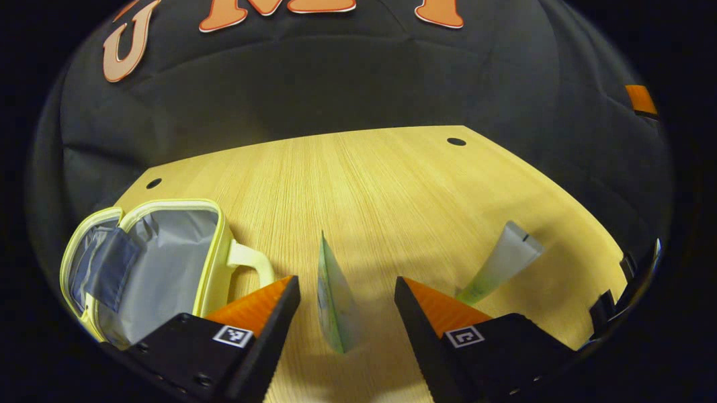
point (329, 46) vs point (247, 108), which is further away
point (247, 108)
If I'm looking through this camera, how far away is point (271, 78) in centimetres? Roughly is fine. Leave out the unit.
41
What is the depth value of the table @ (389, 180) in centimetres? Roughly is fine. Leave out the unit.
37
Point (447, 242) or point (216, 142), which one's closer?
point (447, 242)
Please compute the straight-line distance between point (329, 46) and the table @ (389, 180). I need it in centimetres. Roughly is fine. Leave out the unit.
40
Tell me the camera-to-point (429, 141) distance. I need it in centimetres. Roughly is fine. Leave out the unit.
51
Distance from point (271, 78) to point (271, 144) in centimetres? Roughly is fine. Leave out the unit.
20
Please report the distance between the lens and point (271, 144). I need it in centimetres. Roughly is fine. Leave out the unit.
53
